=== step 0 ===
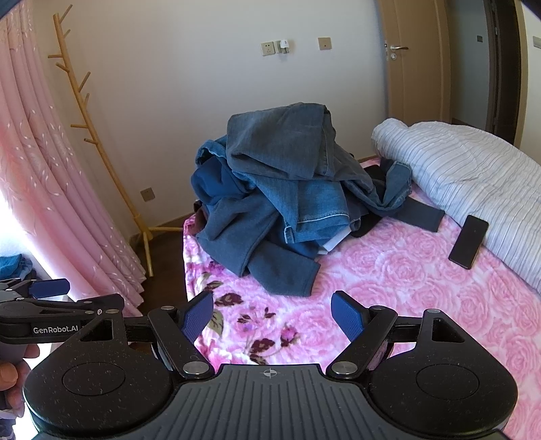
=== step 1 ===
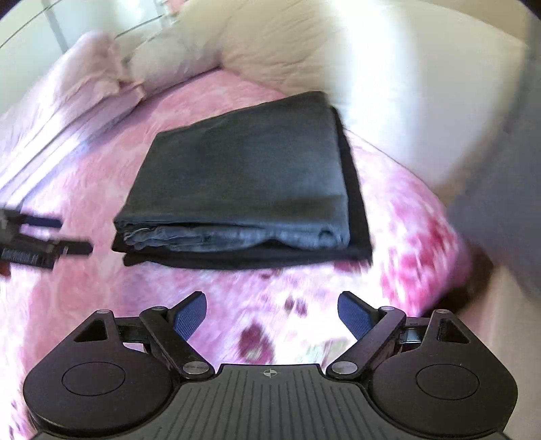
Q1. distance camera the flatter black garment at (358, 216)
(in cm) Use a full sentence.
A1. The camera depth at the flatter black garment at (358, 216) is 31.5 centimetres.

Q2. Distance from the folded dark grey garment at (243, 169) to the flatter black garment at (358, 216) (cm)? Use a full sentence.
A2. The Euclidean distance from the flatter black garment at (358, 216) to the folded dark grey garment at (243, 169) measures 16.9 centimetres.

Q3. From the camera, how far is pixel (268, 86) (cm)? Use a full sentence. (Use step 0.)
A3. From where the picture was taken, pixel (268, 86) is about 136.1 centimetres away.

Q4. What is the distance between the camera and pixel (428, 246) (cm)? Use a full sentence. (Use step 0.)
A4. The estimated depth of pixel (428, 246) from the camera is 58.9 centimetres.

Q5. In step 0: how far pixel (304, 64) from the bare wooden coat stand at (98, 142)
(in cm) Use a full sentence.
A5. distance from pixel (304, 64) to the bare wooden coat stand at (98, 142) is roughly 128.8 centimetres

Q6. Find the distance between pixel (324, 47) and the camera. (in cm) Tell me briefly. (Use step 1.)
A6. The depth of pixel (324, 47) is 37.0 centimetres.

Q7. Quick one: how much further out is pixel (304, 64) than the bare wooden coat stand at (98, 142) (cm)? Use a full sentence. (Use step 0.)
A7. Pixel (304, 64) sits deeper in the scene than the bare wooden coat stand at (98, 142), by 29.3 centimetres.

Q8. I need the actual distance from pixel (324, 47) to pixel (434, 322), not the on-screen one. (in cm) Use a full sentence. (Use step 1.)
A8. The segment joining pixel (324, 47) and pixel (434, 322) has a length of 48.6 centimetres.

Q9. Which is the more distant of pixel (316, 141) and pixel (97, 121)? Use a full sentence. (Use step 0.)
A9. As for pixel (316, 141) and pixel (97, 121), the farther away is pixel (97, 121).

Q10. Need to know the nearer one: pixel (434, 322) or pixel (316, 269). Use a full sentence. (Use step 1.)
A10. Pixel (434, 322) and pixel (316, 269) differ in depth, and the closer of them is pixel (434, 322).

